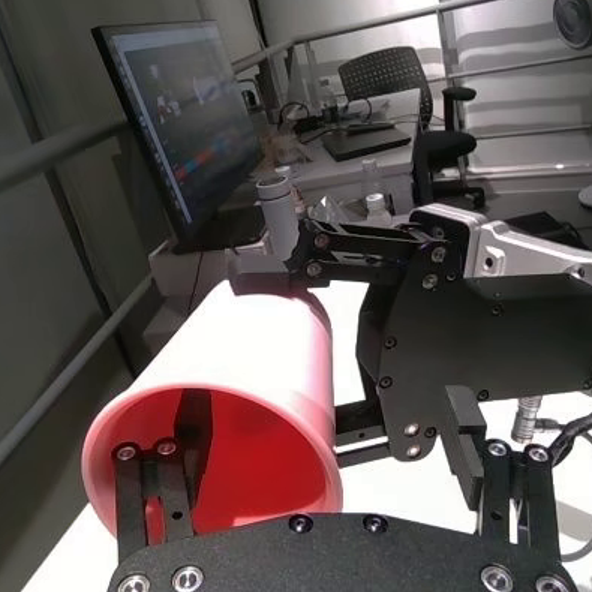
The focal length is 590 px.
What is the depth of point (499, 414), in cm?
48.4
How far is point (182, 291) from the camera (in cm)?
127.6
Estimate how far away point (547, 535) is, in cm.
12.0
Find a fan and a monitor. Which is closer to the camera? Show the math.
Fan: at (589, 5), depth ≈ 227.7 cm
Monitor: at (170, 71), depth ≈ 113.1 cm
Compare the depths: 113.1 < 227.7
Answer: monitor
